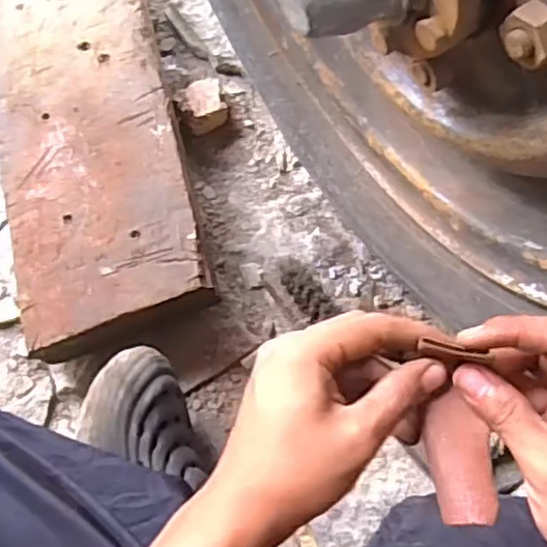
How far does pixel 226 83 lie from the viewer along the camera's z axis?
724 mm

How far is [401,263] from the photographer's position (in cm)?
57.4

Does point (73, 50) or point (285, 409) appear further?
point (73, 50)

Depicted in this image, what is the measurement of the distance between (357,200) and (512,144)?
0.222 m

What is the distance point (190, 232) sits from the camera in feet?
1.848

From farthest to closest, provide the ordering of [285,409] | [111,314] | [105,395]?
[111,314] → [105,395] → [285,409]

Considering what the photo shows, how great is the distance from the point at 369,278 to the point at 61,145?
1.001 ft

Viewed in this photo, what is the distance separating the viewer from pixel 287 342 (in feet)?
1.174

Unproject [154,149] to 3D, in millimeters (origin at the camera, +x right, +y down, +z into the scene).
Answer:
(-100, -105, 584)

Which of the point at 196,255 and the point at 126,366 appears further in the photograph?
the point at 196,255

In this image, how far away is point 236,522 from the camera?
32.5 cm

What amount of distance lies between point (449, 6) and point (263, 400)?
0.208 m

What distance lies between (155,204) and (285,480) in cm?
30.1

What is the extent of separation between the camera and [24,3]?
0.659 m

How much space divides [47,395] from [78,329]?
0.097 meters

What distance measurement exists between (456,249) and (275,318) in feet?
0.658

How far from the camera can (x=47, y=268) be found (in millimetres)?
568

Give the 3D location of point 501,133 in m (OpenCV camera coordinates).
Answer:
(0.128, -0.079, 0.389)

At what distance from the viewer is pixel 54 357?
582 millimetres

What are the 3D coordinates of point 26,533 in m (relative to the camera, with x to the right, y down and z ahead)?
(-0.125, 0.131, 0.367)

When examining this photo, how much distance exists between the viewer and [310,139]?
600 mm

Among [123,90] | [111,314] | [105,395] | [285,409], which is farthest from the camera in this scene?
[123,90]

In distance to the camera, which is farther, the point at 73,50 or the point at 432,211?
the point at 73,50
